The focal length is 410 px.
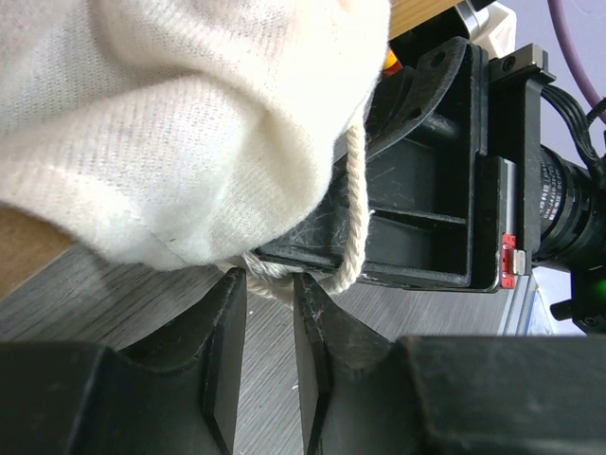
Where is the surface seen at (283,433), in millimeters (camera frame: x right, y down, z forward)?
(-10, 104, 205)

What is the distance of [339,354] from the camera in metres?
0.070

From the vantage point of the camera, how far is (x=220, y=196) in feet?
0.257

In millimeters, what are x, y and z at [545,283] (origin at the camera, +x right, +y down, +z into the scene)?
(364, 85, 637)

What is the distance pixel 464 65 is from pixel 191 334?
0.500 ft

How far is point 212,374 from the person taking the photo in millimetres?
73

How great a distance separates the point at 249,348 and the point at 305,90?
0.498 feet

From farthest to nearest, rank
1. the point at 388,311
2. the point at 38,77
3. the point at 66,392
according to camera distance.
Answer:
the point at 388,311, the point at 38,77, the point at 66,392

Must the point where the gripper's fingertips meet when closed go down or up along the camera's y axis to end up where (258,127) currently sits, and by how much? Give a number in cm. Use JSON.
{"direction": "up", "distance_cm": 3.8}

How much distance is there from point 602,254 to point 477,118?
0.114 m

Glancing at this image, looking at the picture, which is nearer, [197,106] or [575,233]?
[197,106]

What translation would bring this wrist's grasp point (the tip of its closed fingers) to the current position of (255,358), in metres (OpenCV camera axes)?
(-0.011, 0.046, 0.052)

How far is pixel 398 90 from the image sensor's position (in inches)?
7.07

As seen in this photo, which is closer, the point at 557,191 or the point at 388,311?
the point at 557,191

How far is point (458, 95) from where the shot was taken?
0.559ft

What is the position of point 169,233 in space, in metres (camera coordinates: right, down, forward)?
(-0.022, 0.001, 0.067)

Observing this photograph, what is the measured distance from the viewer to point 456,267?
6.13 inches

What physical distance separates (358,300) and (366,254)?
14.1cm

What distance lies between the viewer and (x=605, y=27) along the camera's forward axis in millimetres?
467

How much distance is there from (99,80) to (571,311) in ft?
0.856

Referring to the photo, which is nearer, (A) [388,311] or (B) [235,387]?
(B) [235,387]

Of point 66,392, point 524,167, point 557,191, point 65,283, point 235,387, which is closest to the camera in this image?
point 66,392

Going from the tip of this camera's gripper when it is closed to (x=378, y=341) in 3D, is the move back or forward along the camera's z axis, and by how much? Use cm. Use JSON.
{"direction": "back", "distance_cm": 6.5}

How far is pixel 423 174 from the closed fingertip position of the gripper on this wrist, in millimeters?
73

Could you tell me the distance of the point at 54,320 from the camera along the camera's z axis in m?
0.134

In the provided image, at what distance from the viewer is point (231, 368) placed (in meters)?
0.101

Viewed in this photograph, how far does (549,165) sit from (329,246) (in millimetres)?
122
